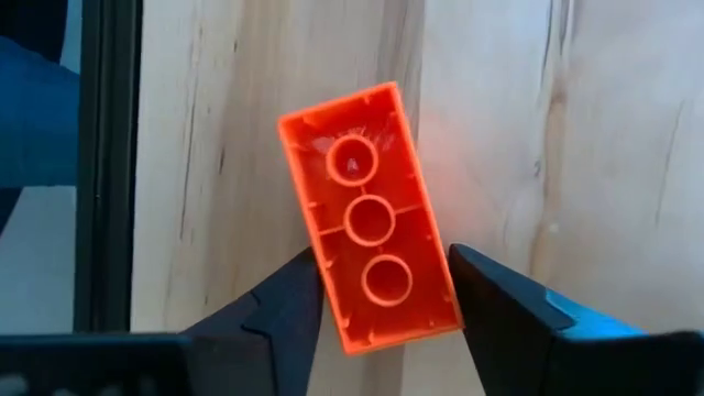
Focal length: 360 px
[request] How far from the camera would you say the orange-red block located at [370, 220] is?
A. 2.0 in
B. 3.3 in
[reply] B. 3.3 in
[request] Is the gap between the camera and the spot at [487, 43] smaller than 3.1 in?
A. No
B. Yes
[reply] A. No
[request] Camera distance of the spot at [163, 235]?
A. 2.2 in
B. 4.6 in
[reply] B. 4.6 in
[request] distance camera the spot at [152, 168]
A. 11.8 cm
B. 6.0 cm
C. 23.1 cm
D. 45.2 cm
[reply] A. 11.8 cm
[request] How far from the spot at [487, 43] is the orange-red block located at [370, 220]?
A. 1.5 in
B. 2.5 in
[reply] B. 2.5 in
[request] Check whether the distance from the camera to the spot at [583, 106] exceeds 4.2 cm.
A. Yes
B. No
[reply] A. Yes
